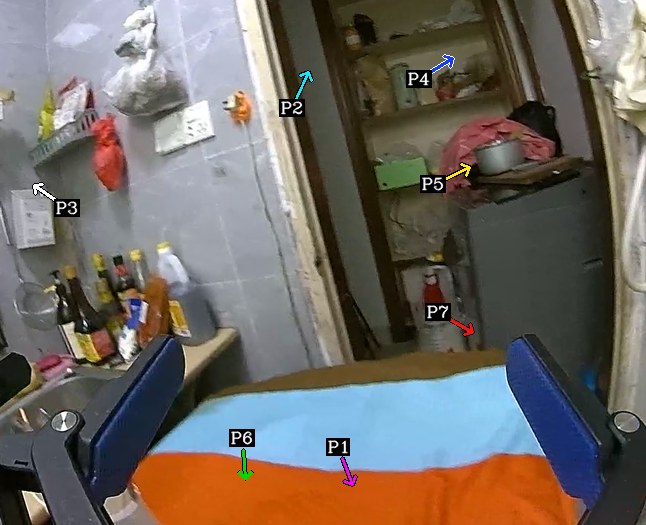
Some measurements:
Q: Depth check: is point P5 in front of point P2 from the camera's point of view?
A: yes
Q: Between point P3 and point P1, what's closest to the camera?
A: point P1
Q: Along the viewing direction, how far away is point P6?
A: 1.4 feet
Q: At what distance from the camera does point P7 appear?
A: 5.4 feet
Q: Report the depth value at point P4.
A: 5.9 feet
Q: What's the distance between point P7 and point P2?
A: 5.1 feet
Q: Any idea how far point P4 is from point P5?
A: 2.3 feet
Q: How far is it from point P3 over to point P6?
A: 3.4 feet
